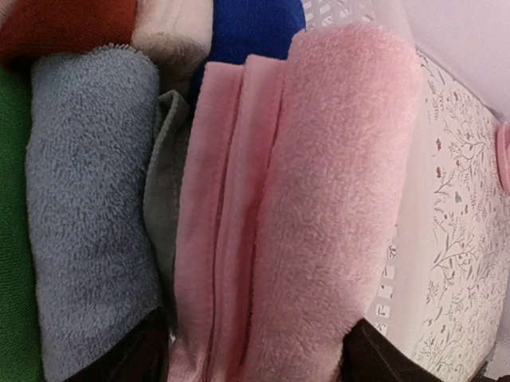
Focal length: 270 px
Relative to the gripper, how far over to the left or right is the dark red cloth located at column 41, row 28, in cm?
Left: 7.6 centimetres.
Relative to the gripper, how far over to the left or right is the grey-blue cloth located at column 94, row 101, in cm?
Left: 5.7 centimetres.
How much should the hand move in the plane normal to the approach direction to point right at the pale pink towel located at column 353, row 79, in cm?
Right: 3.1 centimetres; up: 8.4 centimetres.
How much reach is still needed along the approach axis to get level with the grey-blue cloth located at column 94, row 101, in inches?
~1.0 inches.
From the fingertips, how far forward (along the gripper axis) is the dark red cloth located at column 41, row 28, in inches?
~0.8 inches.
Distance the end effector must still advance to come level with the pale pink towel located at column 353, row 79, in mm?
~21 millimetres.
